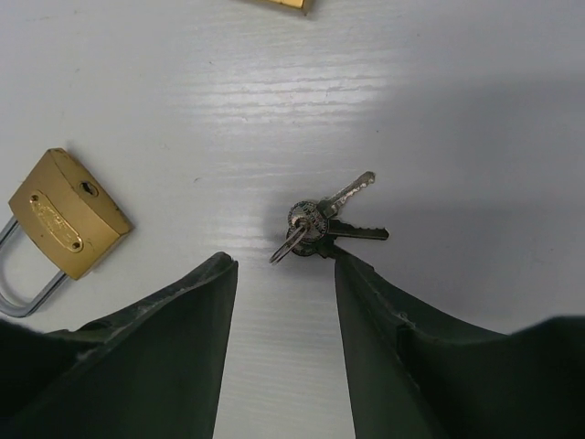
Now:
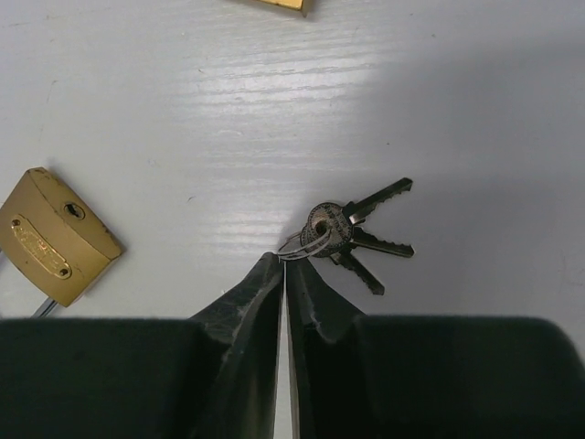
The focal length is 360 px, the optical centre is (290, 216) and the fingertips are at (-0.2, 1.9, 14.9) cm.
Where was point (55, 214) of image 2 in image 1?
[71, 190]
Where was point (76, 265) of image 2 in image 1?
[88, 239]
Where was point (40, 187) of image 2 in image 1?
[59, 165]
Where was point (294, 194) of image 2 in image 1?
[288, 185]
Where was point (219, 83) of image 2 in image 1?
[227, 74]
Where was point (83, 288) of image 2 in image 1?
[93, 261]
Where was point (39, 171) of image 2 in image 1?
[59, 151]
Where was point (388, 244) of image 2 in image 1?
[364, 230]
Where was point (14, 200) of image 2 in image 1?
[34, 177]
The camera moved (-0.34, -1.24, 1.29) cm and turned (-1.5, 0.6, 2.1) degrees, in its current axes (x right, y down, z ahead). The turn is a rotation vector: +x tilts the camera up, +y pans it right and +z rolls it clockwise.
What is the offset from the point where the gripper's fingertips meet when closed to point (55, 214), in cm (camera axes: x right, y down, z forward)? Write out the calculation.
Same point in image 1: (71, 190)
Lens distortion: small
Without the rotation = (71, 190) rotated by (1.5, -0.6, -2.1) degrees = (64, 188)
Disparity in y = 188 - 214 = -26 px
Pixels from centre = 188 - 216 = -28 px
Depth = (focal length · move down - pixels from centre · move ahead) / disparity = (360 · (-1.24) - (-28) · 1.29) / (-26) = (-446.4 - (-36.12)) / (-26) = -410.28 / (-26) = 15.8 cm
Right of the camera = (x - centre x) · depth / focal length = (55 - 290) · 15.8 / 360 = -10.3 cm
Down from the camera = (y - centre y) · depth / focal length = (214 - 216) · 15.8 / 360 = -0.1 cm
From the fingertips = (right, down, depth) - fingertips = (-10.3, -0.1, 15.8) - (-0.2, 1.9, 14.9) = (-10.1, -2.0, 0.9) cm
Between the fingers? no
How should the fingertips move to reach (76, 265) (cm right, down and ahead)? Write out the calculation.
Same point in image 1: (88, 239)
Lens distortion: small
Without the rotation = (88, 239) rotated by (1.5, -0.6, -2.1) degrees = (84, 237)
Disparity in y = 237 - 265 = -28 px
Pixels from centre = 237 - 216 = 21 px
Depth = (focal length · move down - pixels from centre · move ahead) / disparity = (360 · (-1.24) - 21 · 1.29) / (-28) = (-446.4 - 27.09) / (-28) = -473.49 / (-28) = 16.9 cm
Right of the camera ≈ -10.2 cm
Down from the camera ≈ 2.3 cm
From the fingertips = (right, down, depth) - fingertips = (-10.2, 2.3, 16.9) - (-0.2, 1.9, 14.9) = (-10.0, 0.4, 2.0) cm
Between the fingers? no
